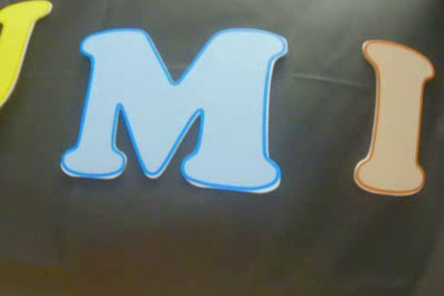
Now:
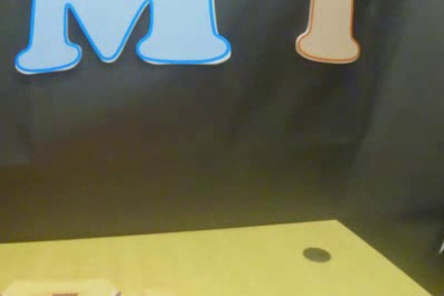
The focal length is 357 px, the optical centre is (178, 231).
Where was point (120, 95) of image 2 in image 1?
[160, 214]
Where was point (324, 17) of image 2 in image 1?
[388, 139]
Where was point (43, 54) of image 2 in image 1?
[88, 156]
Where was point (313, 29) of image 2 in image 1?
[375, 154]
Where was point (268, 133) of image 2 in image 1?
[314, 269]
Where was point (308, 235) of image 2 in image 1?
out of view
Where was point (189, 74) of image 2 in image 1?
[233, 200]
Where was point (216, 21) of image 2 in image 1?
[268, 142]
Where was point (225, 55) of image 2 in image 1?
[273, 183]
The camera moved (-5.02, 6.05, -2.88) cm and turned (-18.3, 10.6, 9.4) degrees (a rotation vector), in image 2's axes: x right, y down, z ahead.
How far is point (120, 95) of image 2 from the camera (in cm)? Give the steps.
Match in image 1: (160, 214)
Lens distortion: too large to triangulate
Estimated depth: about 52.7 cm
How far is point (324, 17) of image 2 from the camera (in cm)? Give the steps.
Match in image 1: (388, 139)
Lens distortion: too large to triangulate
Estimated depth: about 48.2 cm
